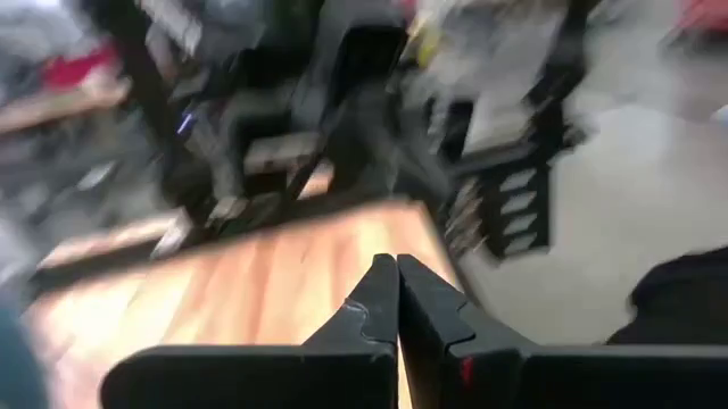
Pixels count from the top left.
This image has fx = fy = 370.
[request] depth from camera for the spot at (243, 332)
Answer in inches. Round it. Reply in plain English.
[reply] Relative to the camera, the spot at (243, 332) sits at a depth of 17 in.
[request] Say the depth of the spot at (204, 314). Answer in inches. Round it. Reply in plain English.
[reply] The range from the camera to the spot at (204, 314) is 19 in.
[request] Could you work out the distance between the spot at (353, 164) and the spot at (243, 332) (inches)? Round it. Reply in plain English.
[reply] In the real scene, the spot at (353, 164) and the spot at (243, 332) are separated by 12 in, point to point.
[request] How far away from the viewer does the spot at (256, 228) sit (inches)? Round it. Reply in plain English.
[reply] From where the picture was taken, the spot at (256, 228) is about 25 in away.
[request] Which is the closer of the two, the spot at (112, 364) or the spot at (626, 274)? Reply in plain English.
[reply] Weighing the spot at (112, 364) against the spot at (626, 274) for camera distance, the nearer is the spot at (112, 364).
